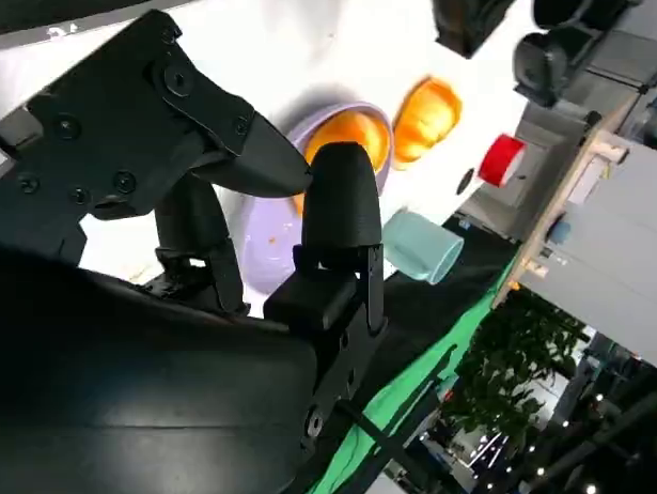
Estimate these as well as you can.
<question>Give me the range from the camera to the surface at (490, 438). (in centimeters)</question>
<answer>401.5 cm</answer>
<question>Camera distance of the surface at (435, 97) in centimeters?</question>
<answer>43.0 cm</answer>
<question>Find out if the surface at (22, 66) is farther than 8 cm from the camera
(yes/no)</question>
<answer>Yes</answer>
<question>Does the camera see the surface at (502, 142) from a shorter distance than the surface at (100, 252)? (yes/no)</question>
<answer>No</answer>
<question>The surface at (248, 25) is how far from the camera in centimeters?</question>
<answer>24.0 cm</answer>
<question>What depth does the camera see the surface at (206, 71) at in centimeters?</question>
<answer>23.5 cm</answer>
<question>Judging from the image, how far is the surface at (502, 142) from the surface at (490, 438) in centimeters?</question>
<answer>403.1 cm</answer>
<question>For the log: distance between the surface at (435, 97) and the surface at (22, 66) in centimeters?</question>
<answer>35.9 cm</answer>
